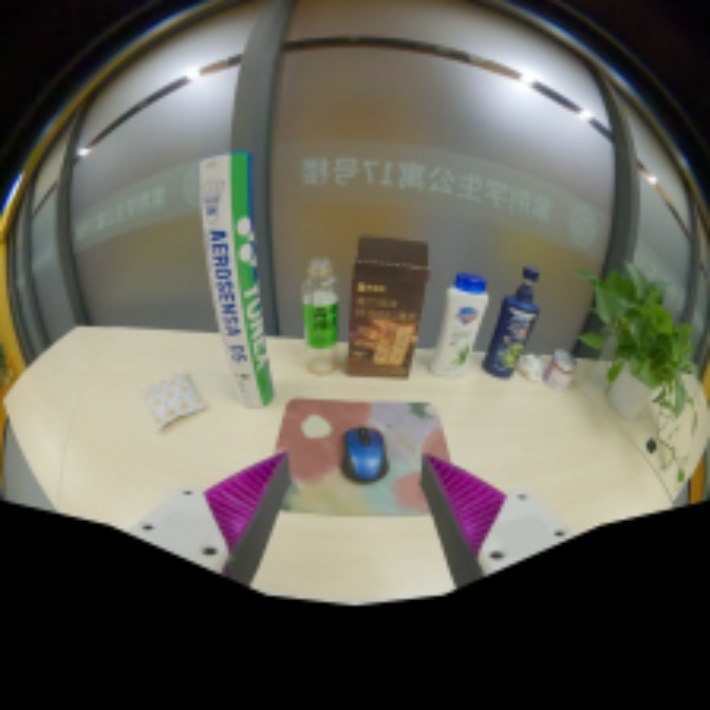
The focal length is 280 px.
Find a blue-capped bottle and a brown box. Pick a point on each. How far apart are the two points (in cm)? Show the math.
Blue-capped bottle: pixel (515, 321), depth ~ 45.8 cm
Brown box: pixel (391, 277), depth ~ 40.9 cm
Offset across the image ~ 25.2 cm
Depth offset = 45.8 - 40.9 = 4.9 cm
Total distance = sqrt(offset across the image**2 + depth offset**2) = sqrt(25.2**2 + 4.9**2) = 25.7 cm
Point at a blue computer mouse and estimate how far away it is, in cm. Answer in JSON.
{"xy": [366, 458], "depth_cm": 33.7}
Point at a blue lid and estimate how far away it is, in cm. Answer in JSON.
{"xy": [464, 283], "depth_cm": 42.8}
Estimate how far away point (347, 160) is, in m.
0.478
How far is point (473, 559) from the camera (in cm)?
6.2
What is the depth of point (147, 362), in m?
0.515
